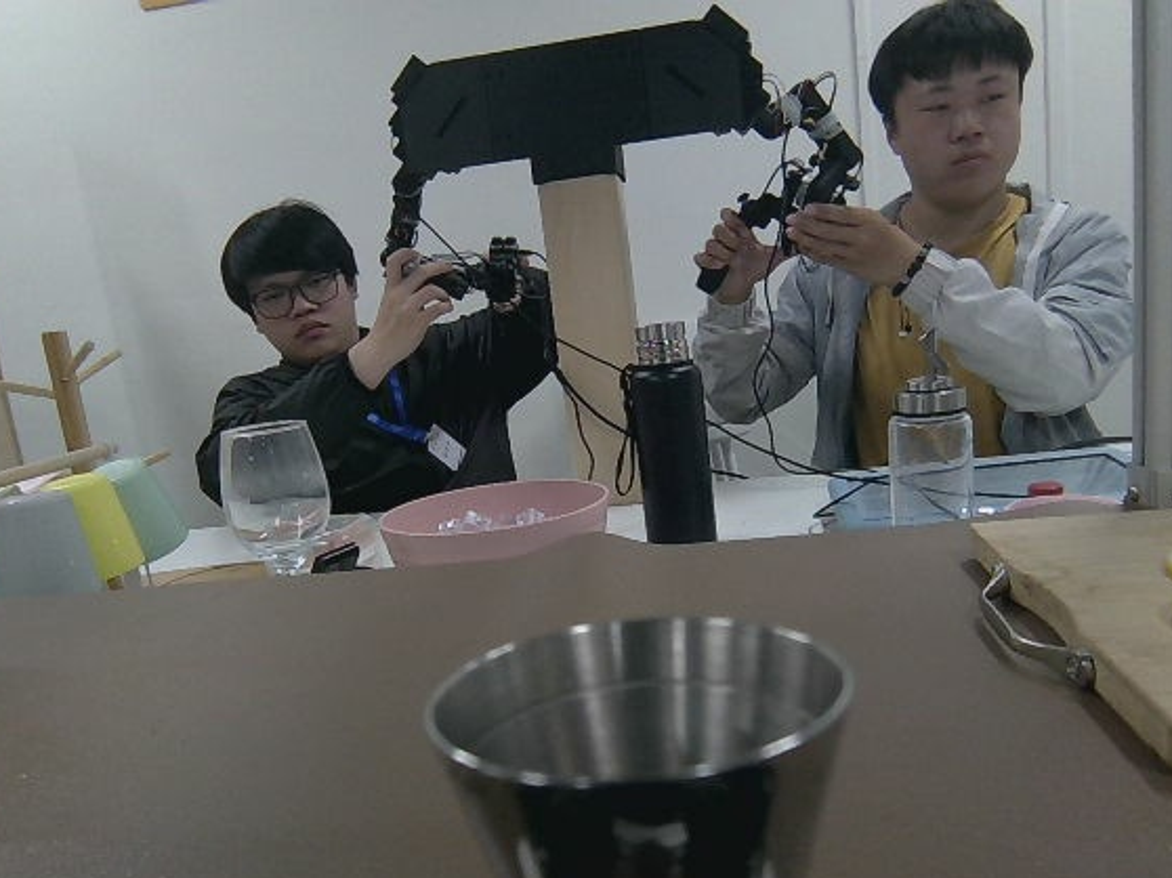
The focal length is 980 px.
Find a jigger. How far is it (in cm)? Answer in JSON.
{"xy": [580, 725], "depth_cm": 12.8}
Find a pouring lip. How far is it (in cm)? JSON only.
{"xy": [458, 755], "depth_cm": 9.7}
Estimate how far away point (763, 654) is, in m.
0.123
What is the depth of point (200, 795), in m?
0.354
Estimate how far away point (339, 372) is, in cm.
133.3
